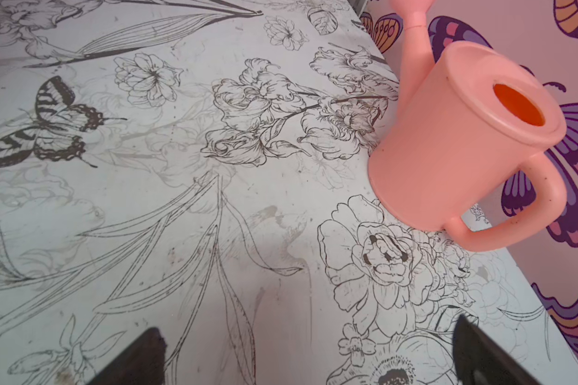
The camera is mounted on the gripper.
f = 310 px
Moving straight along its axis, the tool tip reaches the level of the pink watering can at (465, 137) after 0.130 metres.
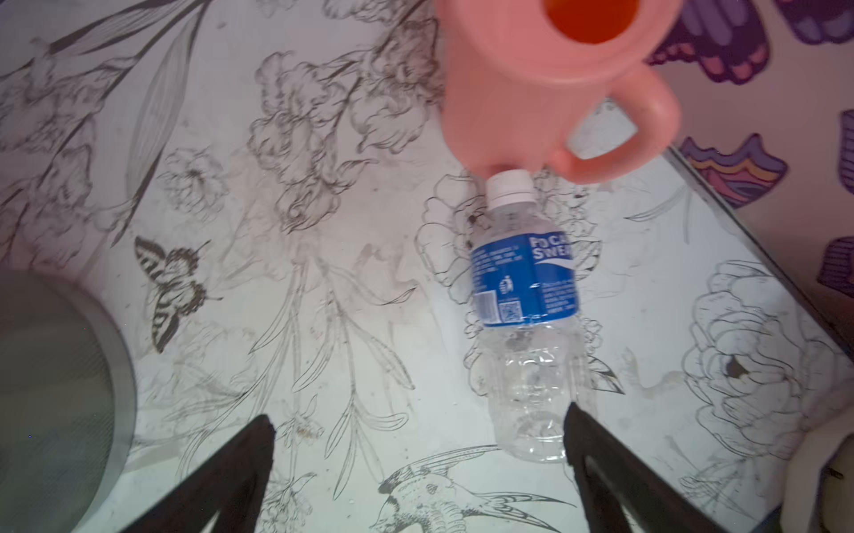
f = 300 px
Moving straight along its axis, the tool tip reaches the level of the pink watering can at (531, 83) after 0.078 metres.
